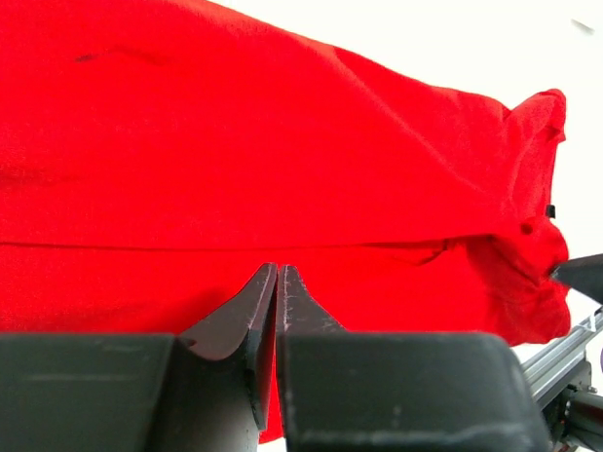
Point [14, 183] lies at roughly 13 centimetres from the camera.
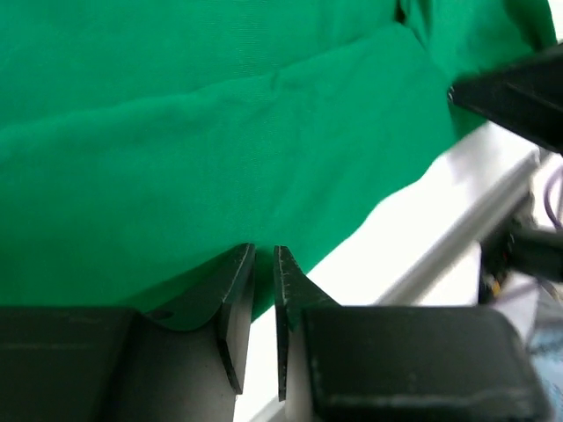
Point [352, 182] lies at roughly 19 centimetres from the camera.
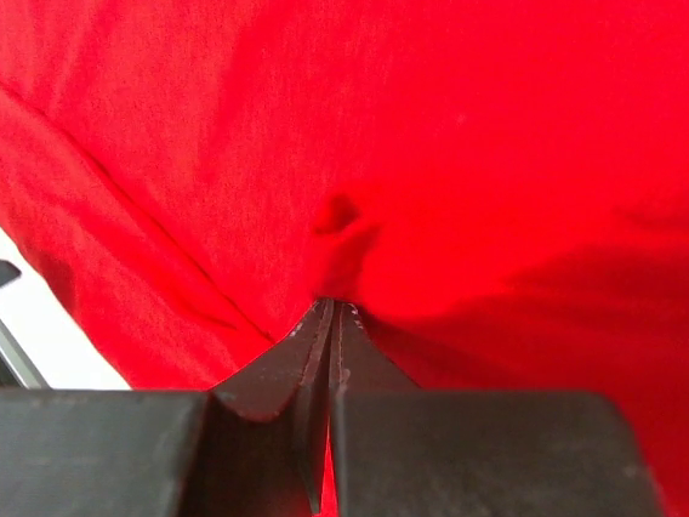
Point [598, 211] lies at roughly 10 centimetres from the camera.
